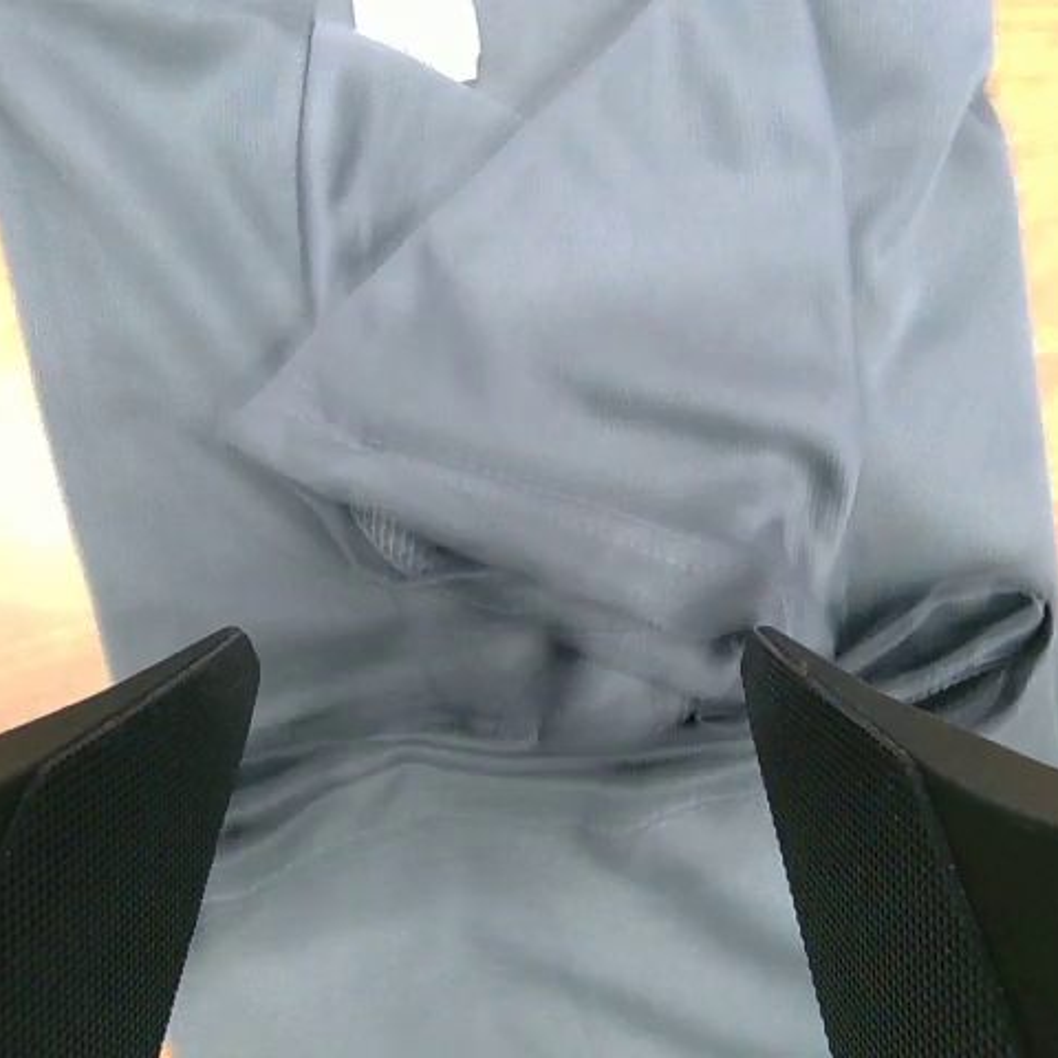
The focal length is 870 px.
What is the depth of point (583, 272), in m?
0.199
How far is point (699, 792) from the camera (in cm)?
22.1
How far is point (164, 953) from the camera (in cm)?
11.3
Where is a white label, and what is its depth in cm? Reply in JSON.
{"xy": [452, 34], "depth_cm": 18.7}
